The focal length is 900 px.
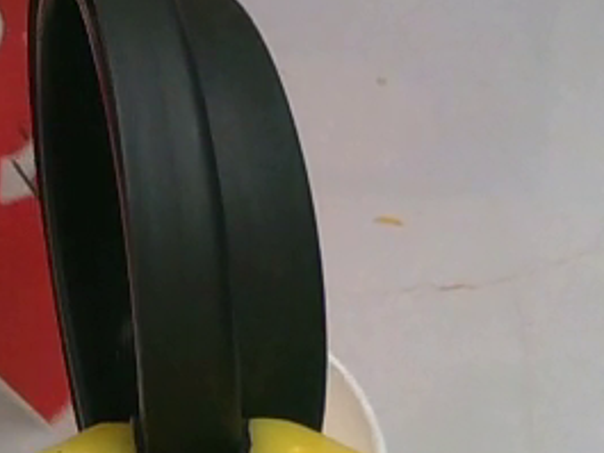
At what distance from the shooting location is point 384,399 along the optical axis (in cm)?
36.8

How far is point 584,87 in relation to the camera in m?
0.428

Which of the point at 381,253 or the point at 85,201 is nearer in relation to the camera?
the point at 85,201

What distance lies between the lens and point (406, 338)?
379 mm

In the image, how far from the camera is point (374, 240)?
1.324 feet

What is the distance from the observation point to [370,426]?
0.254 m

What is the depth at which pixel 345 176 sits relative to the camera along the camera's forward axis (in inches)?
16.65

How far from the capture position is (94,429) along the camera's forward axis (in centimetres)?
9.0

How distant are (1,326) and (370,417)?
0.141 m

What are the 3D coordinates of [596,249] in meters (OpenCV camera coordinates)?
(0.119, 0.008, 0.387)

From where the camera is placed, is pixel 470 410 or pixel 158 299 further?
pixel 470 410

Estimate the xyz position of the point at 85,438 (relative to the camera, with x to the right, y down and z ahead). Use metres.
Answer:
(-0.021, 0.021, 0.088)

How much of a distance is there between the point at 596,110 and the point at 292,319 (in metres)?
0.359

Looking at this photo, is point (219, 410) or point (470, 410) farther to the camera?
point (470, 410)

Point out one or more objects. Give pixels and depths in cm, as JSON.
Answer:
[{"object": "cup", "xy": [181, 276], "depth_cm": 7.9}]

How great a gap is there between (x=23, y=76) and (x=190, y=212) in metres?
0.203

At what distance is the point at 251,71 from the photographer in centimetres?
9.9

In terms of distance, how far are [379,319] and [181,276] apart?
31.1 cm
